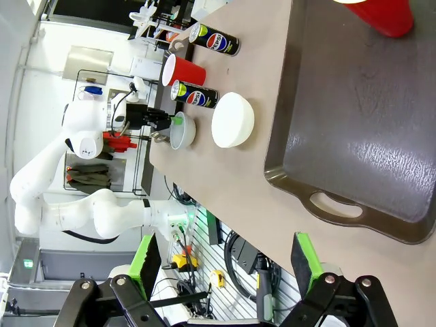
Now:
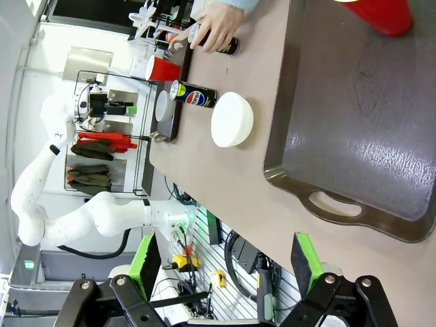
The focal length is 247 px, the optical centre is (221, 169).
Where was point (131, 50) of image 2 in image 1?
[132, 49]
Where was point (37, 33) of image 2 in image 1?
[38, 31]
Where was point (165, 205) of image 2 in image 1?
[165, 205]
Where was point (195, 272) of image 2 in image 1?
[194, 272]
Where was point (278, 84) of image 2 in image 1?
[280, 85]
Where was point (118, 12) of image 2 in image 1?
[118, 12]
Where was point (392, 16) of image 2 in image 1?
[394, 18]
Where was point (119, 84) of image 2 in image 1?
[119, 84]
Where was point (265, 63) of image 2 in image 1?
[266, 63]
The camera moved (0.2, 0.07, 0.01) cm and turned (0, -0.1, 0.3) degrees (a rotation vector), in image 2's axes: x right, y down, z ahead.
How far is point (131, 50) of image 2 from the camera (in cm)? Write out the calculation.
In image 1: (132, 49)
Lens distortion: too large to triangulate
Estimated depth ≈ 372.1 cm
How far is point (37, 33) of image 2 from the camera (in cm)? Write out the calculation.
In image 1: (38, 31)
Lens distortion: too large to triangulate
Estimated depth ≈ 287.4 cm
